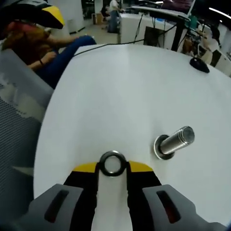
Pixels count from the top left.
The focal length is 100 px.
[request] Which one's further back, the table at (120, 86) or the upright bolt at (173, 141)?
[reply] It's the table.
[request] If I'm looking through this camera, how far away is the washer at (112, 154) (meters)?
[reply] About 0.128 meters.
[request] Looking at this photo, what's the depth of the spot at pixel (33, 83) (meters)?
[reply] Close to 0.155 meters.
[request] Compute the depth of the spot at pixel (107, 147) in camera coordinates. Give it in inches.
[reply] Roughly 5.5 inches.
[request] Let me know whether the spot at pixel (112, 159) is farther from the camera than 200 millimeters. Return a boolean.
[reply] False
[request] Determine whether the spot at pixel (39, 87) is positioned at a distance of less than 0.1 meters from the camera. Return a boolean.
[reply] False
